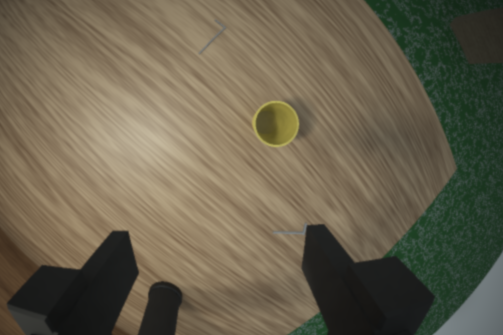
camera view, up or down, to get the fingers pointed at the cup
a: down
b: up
b

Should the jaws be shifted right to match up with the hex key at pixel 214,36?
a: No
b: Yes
a

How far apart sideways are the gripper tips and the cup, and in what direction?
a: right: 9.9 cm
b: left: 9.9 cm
a

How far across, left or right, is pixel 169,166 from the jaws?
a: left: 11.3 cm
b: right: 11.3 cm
a

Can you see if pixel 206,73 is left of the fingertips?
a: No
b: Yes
b

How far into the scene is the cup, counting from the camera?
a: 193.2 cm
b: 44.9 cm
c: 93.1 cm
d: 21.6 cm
b

